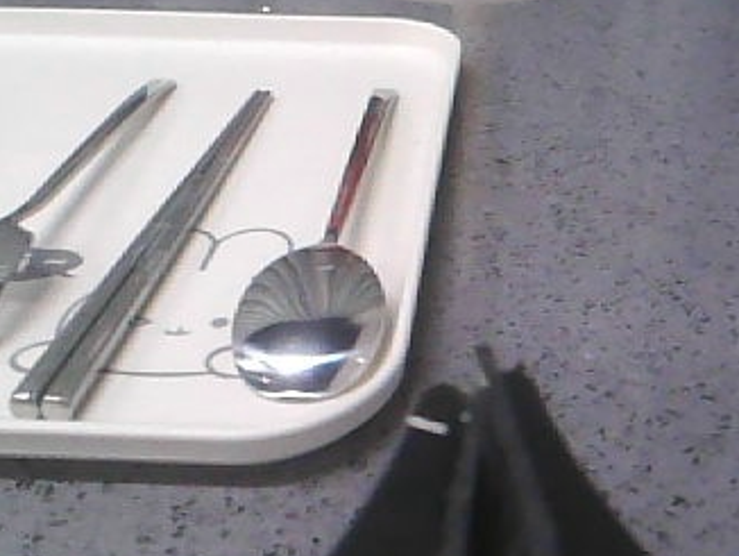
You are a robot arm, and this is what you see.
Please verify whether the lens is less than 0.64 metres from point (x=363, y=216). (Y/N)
Y.
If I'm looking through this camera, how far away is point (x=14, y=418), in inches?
Maybe 10.4 inches.
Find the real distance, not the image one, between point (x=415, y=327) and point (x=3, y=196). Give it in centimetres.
Somewhere around 14.9 centimetres.
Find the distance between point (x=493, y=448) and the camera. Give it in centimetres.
9.8 centimetres or so.
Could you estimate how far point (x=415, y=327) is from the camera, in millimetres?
Maybe 287 millimetres.
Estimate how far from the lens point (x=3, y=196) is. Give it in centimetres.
Approximately 35.8 centimetres.
